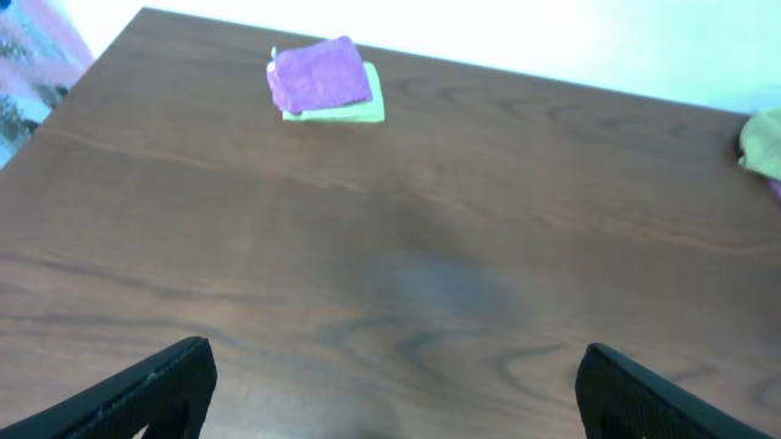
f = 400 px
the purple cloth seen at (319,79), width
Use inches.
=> It's about 6.0 inches across.
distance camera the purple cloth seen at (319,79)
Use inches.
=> The depth is 25.3 inches.
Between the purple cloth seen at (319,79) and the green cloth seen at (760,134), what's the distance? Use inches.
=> approx 30.4 inches
